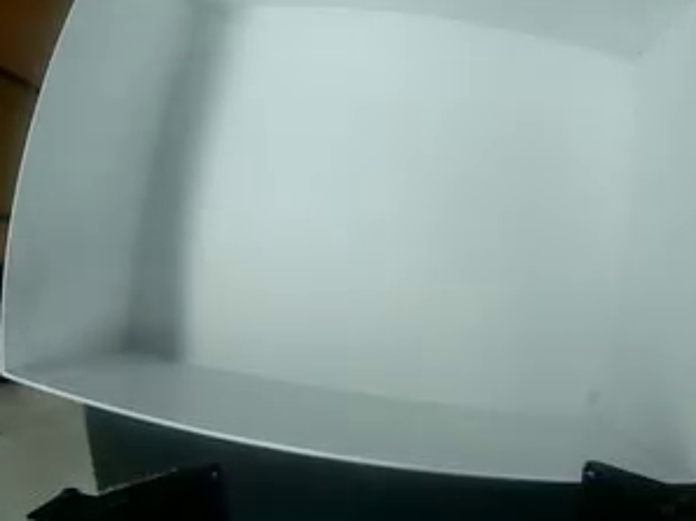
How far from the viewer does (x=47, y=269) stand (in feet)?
0.853

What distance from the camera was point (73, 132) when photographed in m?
0.264

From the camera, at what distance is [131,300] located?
35.8cm

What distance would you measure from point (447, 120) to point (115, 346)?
298 millimetres

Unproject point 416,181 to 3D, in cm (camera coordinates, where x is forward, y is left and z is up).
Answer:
(34.1, -4.8, 5.6)

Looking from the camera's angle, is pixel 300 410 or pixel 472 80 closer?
pixel 300 410

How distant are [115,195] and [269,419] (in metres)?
0.196

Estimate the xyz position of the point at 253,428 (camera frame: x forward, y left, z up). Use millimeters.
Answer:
(228, 47, -81)

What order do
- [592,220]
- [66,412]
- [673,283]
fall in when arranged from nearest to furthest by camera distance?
[673,283] < [592,220] < [66,412]

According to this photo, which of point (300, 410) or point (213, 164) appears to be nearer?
point (300, 410)

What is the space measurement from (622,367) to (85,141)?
38.4cm

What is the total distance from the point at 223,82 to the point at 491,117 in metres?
0.206

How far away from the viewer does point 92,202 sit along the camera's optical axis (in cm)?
29.8

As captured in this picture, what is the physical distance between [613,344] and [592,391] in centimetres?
3.8

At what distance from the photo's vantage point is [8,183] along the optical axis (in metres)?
1.029

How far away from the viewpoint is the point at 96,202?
30.2 centimetres

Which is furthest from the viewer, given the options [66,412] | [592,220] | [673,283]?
[66,412]

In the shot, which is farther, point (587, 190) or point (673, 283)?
point (587, 190)

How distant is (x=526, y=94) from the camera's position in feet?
1.106

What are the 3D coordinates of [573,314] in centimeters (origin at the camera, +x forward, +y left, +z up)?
(32.4, -16.0, -3.7)

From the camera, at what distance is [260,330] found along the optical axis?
347mm

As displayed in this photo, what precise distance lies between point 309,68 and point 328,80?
18 millimetres

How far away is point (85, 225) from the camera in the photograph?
0.964 feet
